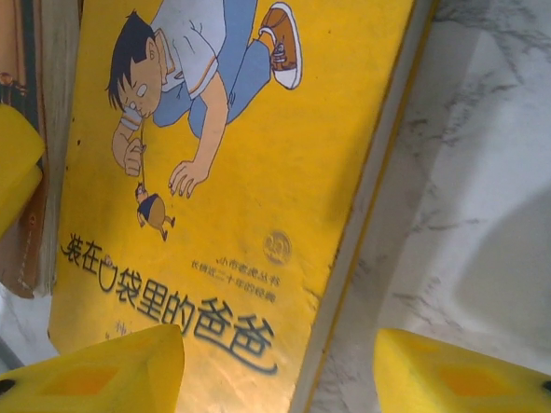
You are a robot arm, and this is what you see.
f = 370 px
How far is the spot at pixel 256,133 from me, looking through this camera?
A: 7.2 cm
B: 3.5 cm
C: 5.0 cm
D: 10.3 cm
D
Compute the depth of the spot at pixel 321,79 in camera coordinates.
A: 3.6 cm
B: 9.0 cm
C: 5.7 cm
B
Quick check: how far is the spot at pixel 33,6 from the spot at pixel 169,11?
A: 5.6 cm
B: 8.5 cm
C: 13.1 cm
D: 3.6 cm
B
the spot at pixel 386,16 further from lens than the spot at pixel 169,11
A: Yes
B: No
B
